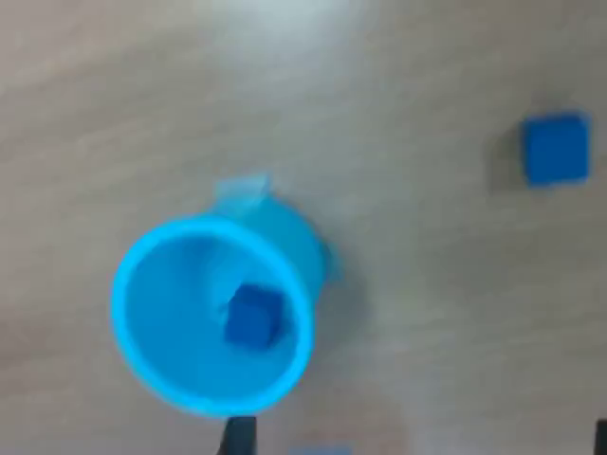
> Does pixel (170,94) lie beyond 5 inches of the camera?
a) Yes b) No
a)
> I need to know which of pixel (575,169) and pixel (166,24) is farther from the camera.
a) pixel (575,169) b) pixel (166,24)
b)
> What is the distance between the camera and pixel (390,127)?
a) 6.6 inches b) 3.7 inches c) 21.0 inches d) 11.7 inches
d)
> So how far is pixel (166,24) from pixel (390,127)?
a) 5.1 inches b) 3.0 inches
a)
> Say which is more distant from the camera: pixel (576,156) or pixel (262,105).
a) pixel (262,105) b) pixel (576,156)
a)
